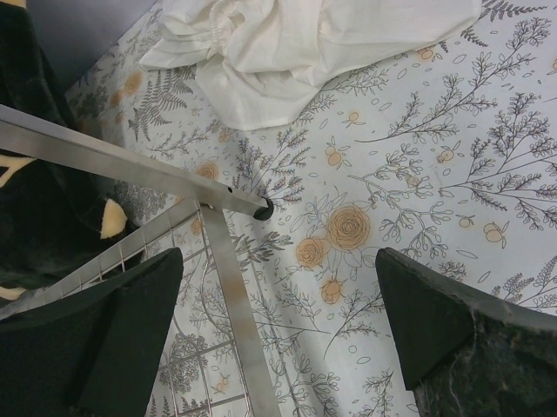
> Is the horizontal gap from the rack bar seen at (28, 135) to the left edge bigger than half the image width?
No
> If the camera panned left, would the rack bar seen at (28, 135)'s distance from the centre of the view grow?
No
